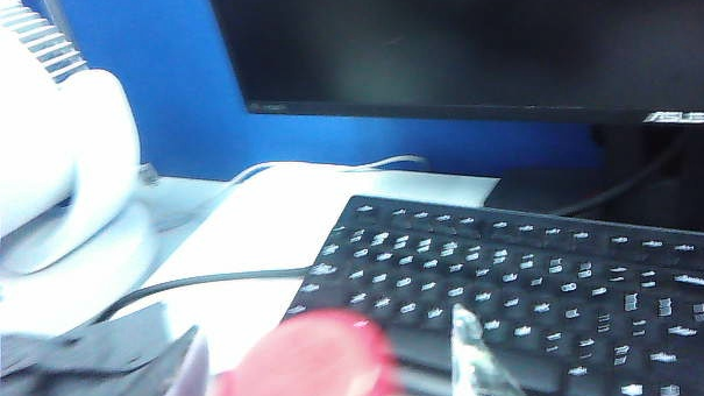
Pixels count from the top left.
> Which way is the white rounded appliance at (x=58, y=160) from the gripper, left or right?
left
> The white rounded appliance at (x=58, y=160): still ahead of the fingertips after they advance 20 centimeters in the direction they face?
yes
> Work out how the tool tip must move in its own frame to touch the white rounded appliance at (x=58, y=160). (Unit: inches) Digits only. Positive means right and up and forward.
(-10.7, -7.3, 11.9)
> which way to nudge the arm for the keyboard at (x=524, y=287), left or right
right
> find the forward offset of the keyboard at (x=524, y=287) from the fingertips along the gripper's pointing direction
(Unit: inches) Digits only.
7.4
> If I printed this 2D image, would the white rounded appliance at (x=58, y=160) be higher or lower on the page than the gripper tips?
higher
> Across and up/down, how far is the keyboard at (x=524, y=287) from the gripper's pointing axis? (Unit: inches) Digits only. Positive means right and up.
(4.1, -8.0)
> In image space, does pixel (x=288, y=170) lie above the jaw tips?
yes
